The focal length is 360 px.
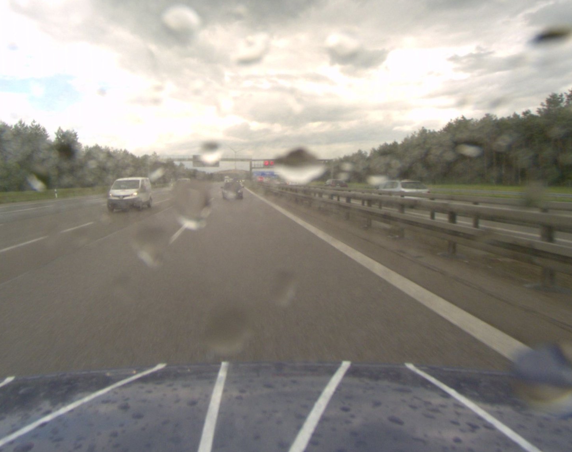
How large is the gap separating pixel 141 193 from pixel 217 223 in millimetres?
6966

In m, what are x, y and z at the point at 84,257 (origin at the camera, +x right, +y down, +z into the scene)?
(-4.57, 0.72, 7.50)

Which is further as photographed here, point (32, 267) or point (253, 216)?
point (253, 216)

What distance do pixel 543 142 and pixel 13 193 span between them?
84213 mm

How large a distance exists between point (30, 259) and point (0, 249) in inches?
72.7

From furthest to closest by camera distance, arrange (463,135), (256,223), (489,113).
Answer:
(463,135) > (489,113) > (256,223)

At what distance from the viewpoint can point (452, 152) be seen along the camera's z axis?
8242 centimetres

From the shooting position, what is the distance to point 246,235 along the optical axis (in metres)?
10.8

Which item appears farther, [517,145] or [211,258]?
[517,145]

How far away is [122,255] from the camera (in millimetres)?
7786

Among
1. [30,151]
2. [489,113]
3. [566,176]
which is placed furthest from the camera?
[489,113]

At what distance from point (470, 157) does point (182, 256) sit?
8244 centimetres

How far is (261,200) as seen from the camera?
26.1 meters

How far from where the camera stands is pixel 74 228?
12.1 meters

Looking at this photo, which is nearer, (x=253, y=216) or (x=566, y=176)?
(x=253, y=216)

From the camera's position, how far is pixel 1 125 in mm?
55468

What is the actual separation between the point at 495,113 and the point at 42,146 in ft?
263

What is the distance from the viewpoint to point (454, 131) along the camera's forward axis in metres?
81.7

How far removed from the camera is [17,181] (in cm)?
4508

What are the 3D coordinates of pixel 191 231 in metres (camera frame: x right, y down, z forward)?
(-3.14, 0.17, 11.31)

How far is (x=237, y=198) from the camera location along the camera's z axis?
29488 mm

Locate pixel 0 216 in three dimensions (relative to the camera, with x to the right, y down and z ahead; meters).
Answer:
(-15.36, -0.42, 16.87)

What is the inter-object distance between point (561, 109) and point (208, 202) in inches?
2336
